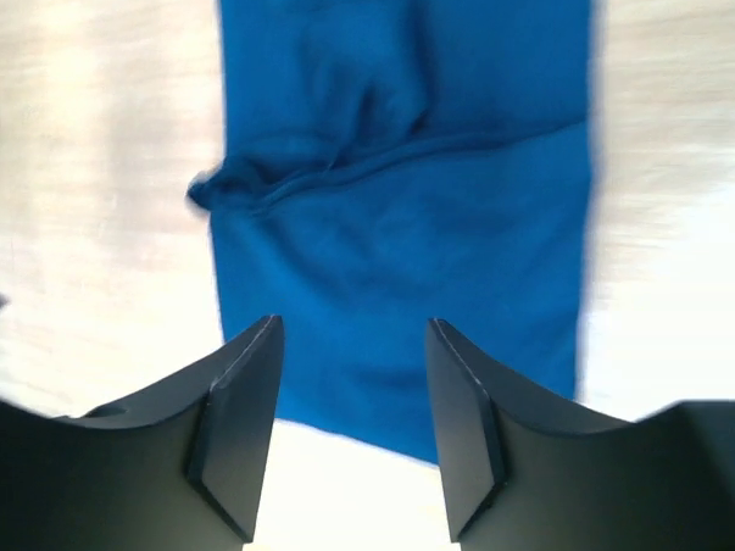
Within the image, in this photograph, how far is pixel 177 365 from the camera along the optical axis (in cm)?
39.1

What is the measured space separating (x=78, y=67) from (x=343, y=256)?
0.896 ft

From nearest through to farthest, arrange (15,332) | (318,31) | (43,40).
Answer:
(318,31) → (43,40) → (15,332)

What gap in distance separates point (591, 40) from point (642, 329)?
0.473 feet

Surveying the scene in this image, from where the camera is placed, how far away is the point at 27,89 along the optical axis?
0.400 metres

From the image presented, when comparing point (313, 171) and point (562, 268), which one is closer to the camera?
point (562, 268)

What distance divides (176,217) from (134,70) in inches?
4.42

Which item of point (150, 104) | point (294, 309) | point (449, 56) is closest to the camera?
point (449, 56)

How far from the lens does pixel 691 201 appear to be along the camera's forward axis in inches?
8.78

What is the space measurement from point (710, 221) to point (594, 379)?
9.6 centimetres

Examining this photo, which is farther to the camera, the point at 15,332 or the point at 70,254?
the point at 15,332

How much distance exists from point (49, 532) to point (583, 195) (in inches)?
9.70

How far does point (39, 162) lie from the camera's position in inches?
16.26

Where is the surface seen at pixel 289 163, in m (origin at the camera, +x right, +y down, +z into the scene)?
(-0.049, -0.070, 0.298)

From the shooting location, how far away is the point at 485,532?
0.079 meters

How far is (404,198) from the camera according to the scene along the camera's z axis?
10.77 inches

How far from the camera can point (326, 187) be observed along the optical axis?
0.290 meters

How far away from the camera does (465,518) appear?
3.61 inches

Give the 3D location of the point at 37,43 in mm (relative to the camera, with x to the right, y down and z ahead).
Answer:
(-272, -192, 384)

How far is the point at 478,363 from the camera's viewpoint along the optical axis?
0.340ft

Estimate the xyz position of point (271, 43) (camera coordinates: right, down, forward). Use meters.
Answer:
(-0.060, -0.144, 0.292)

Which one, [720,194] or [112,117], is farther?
[112,117]

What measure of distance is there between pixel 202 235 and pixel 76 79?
0.171 metres
